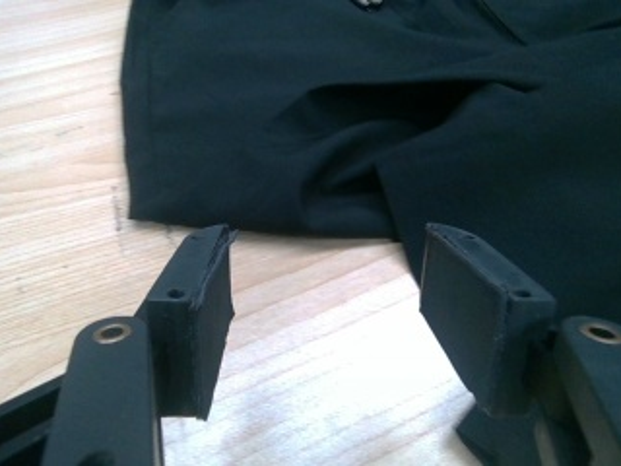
Question: I need the actual distance from the spot at pixel 101,37 to the black shorts at 455,107, not the on-screen one. Use millimetres. A rough figure will do.
Answer: roughly 242 mm

Question: I need the actual distance from the spot at pixel 26,352 to the spot at pixel 528,109, not the on-screen one. Use millimetres. A rough figure will do.
Answer: roughly 245 mm

Question: I need the actual distance from the spot at pixel 173,37 to the spot at pixel 575,187, not the on-screen one. Use millimetres. A rough figure will do.
Answer: roughly 253 mm

Question: I need the actual distance from the spot at pixel 228,51 to the spot at pixel 495,226, not the on-screen one. Use millimetres. A rough figure will do.
Answer: roughly 195 mm

